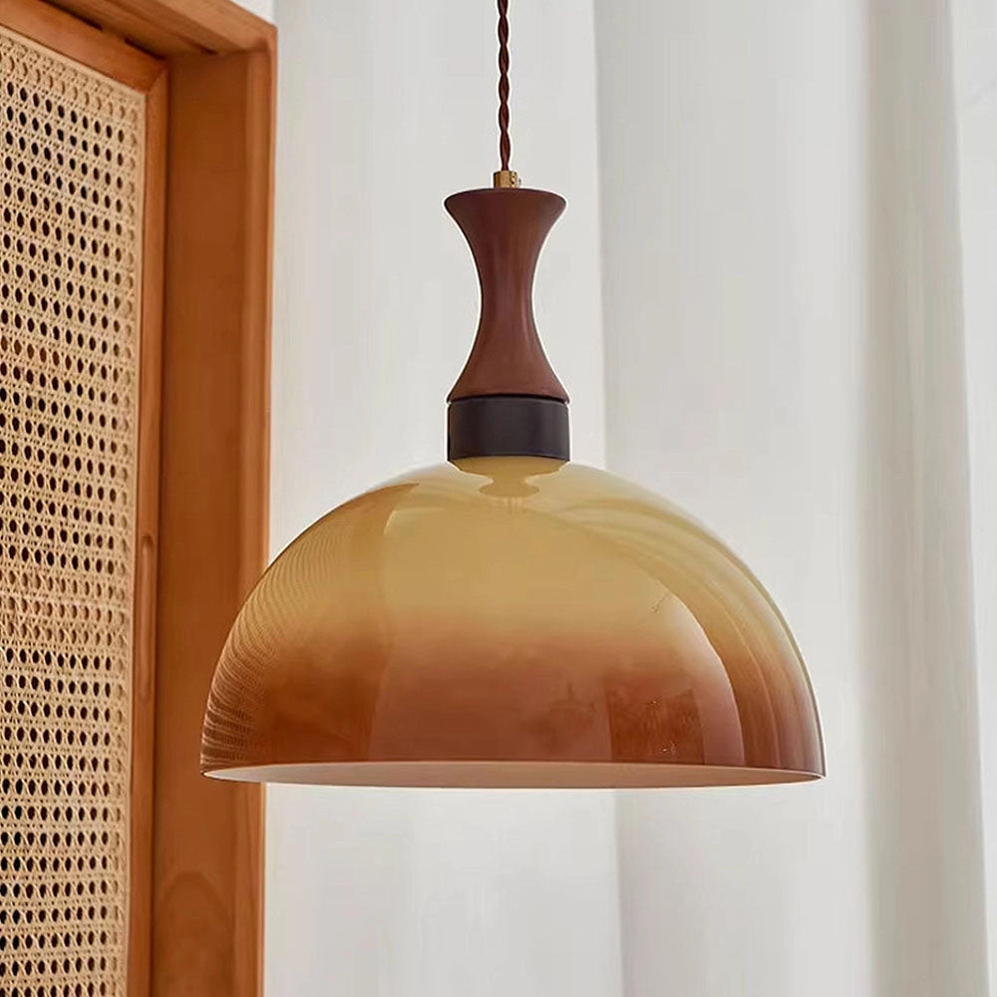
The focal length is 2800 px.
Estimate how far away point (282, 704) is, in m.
1.353
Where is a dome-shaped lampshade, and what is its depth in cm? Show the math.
Pixel: (511, 646)
Edge pixels: (232, 641), (796, 651)
Size in pixels = √((796 − 232)² + (651 − 641)²) = 564 px
True size ≈ 27.3 cm
Distance = focal length × true size / size in pixels = 2800 × 27.3 / 564 = 135.5 cm
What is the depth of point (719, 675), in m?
1.351
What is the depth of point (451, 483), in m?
1.422
